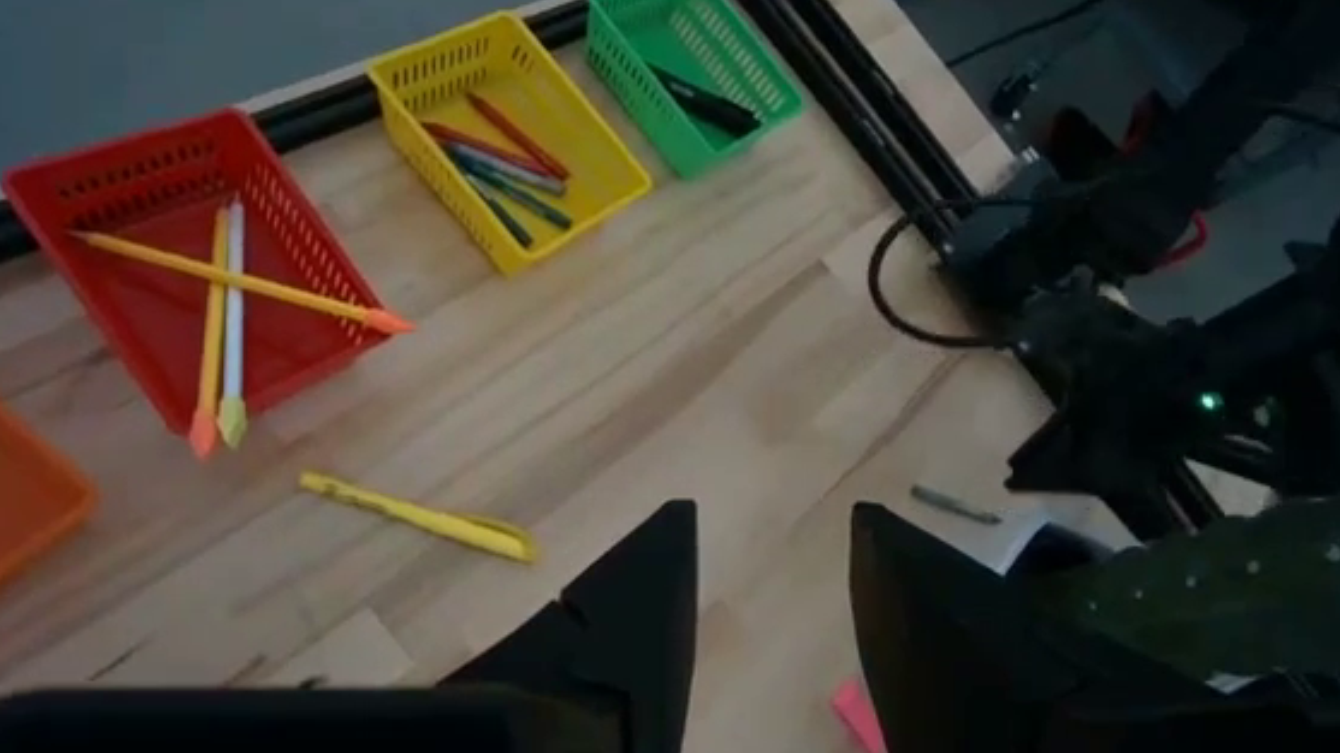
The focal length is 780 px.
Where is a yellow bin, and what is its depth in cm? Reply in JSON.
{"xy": [489, 61], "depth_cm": 52.6}
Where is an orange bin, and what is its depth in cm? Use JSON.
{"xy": [13, 494], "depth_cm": 36.1}
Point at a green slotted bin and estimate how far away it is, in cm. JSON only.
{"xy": [665, 20], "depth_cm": 63.4}
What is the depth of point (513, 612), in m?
0.449
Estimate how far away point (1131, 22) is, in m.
2.247
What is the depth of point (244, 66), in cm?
132.6
